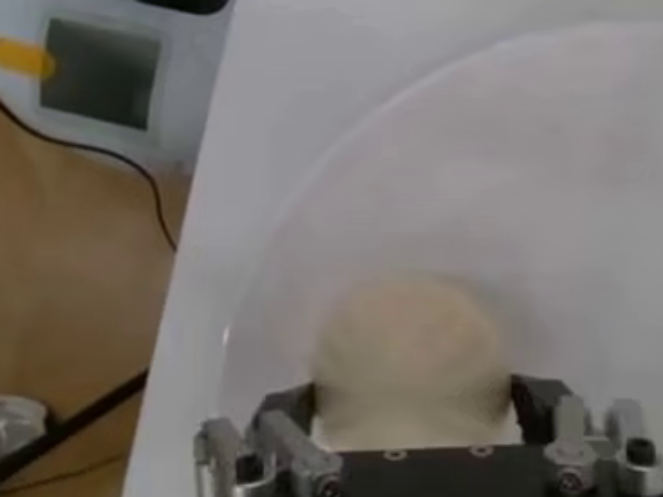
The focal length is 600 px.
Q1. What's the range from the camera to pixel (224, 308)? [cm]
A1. Approximately 26.0 centimetres.

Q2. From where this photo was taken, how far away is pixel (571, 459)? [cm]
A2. About 14.3 centimetres from the camera.

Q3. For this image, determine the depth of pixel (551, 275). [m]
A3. Estimated at 0.234 metres.

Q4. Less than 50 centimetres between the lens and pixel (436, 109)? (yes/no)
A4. Yes

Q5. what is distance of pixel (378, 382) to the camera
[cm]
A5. 22.6 centimetres.

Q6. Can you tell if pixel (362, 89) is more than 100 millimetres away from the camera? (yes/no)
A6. Yes

